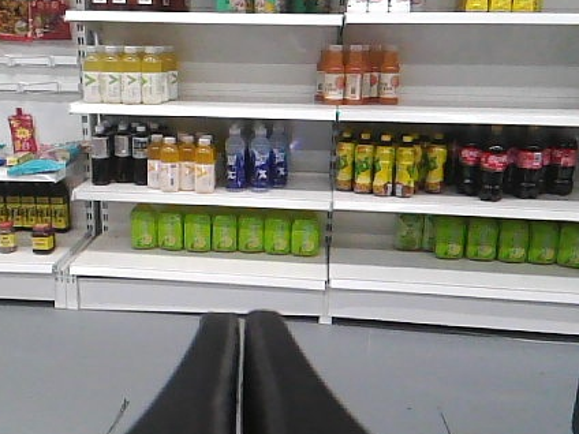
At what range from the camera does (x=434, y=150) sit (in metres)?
2.085

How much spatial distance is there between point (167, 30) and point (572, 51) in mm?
1328

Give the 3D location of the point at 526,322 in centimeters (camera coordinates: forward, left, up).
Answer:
(223.8, -74.6, -33.5)

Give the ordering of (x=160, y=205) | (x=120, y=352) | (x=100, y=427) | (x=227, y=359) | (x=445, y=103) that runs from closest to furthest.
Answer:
(x=227, y=359) → (x=100, y=427) → (x=120, y=352) → (x=445, y=103) → (x=160, y=205)

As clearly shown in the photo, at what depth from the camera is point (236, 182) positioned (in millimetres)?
2266

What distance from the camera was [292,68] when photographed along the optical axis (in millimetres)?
2388

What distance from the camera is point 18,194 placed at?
247.1 cm

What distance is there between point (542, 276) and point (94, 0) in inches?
64.12

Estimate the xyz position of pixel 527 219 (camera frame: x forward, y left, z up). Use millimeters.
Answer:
(2130, -719, -5)

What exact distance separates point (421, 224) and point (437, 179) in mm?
378

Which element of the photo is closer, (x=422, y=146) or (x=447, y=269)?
(x=422, y=146)

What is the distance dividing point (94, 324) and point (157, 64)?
870mm

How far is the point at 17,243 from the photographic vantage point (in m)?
2.392

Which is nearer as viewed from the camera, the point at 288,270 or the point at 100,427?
the point at 100,427

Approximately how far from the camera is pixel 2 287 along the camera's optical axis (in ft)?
7.478

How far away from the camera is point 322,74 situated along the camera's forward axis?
200.7 cm

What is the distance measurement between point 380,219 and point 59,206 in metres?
1.196

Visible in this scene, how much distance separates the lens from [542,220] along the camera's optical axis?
212.2cm

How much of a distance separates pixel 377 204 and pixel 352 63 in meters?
0.484

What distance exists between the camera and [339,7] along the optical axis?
203.6cm

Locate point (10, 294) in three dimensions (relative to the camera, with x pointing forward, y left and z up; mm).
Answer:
(2287, 962, -267)

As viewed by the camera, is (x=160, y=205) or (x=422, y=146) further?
(x=160, y=205)

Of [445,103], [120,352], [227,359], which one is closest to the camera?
[227,359]
